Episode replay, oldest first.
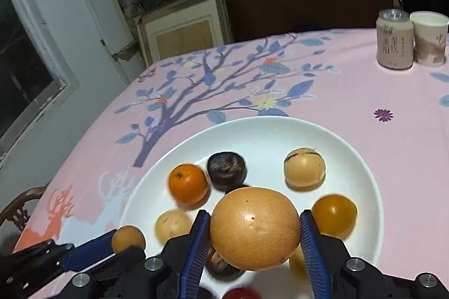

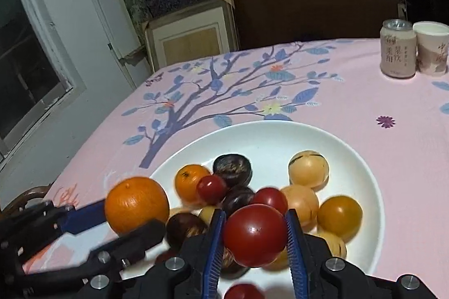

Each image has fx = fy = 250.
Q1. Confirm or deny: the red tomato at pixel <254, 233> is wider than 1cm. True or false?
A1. True

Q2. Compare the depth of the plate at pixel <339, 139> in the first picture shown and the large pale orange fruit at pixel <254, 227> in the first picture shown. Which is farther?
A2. plate

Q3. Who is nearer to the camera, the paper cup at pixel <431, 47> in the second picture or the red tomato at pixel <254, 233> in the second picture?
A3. red tomato

